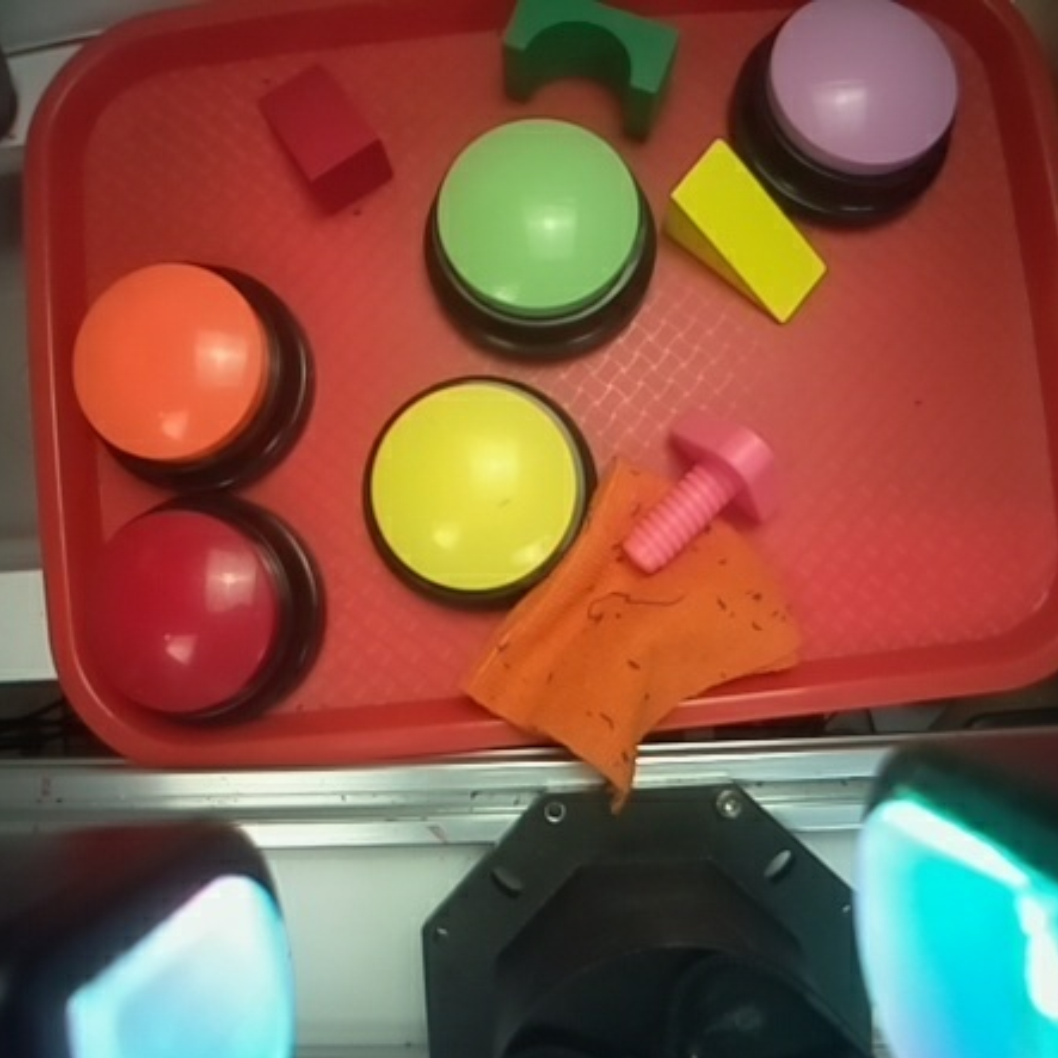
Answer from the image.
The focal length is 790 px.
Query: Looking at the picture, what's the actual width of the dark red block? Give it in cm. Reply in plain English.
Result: The real width of the dark red block is roughly 3.2 cm.
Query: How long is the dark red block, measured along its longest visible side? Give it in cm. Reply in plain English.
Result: In the real world, the longest dimension of the dark red block is about 5.3 cm.
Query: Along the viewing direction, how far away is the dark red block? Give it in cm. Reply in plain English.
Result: Relative to the camera, the dark red block sits at a depth of 29.5 cm.
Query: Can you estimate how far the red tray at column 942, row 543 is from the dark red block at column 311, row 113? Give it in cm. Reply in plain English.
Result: The dark red block at column 311, row 113 and the red tray at column 942, row 543 sit about 30.0 cm from each other.
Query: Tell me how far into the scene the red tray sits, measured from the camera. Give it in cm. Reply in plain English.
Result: The estimated depth of the red tray from the camera is 31.3 cm.
